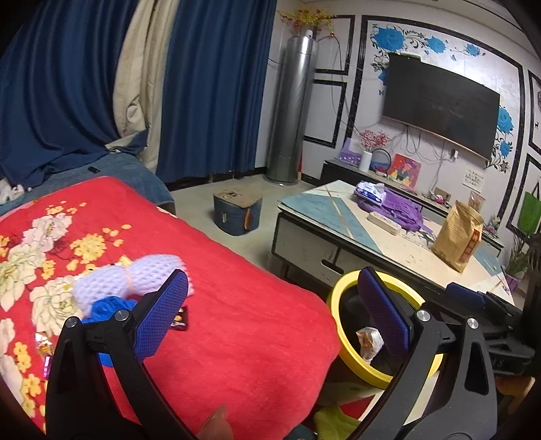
> Can you tell how far pixel (423, 122) is from the camera?
[1] 1329.1 cm
[2] 142.3 cm
[3] 299.7 cm
[4] 631.1 cm
2
> Can you tell how far pixel (116, 87) is from the camera?
[1] 133.0 cm
[2] 66.7 cm
[3] 94.2 cm
3
> Can you tell how far pixel (145, 179) is from the camera?
[1] 41.7 cm
[2] 84.0 cm
2
> Can you tell how far pixel (307, 196) is from the camera?
[1] 217.4 cm
[2] 100.7 cm
2
> Can you tell how far pixel (295, 295) is from the camera?
[1] 26.4 cm
[2] 9.0 cm
[3] 15.4 cm
1
> Can you tell how far pixel (195, 262) is from the camera?
[1] 27.9 cm
[2] 14.2 cm
[3] 54.5 cm
1
> Quick one: depth of pixel (323, 288)?
[1] 385.6 cm
[2] 87.4 cm
[3] 183.6 cm
[4] 41.6 cm
2
> Estimate the true distance between pixel (423, 122) and pixel (307, 196).
[1] 317.4 cm
[2] 154.3 cm
[3] 652.8 cm
2
